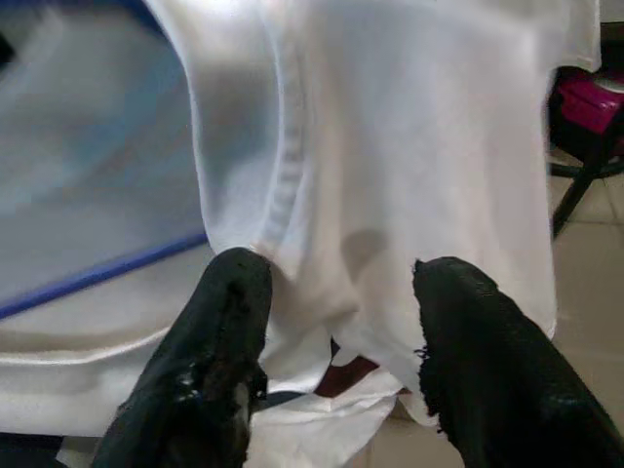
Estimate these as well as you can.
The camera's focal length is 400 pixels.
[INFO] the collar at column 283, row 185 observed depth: 3.9 inches
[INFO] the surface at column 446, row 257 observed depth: 3.7 inches
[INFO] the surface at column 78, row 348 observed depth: 6.1 inches
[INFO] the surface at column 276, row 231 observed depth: 4.0 inches
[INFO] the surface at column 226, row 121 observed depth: 3.7 inches
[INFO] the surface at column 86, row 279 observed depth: 5.6 inches
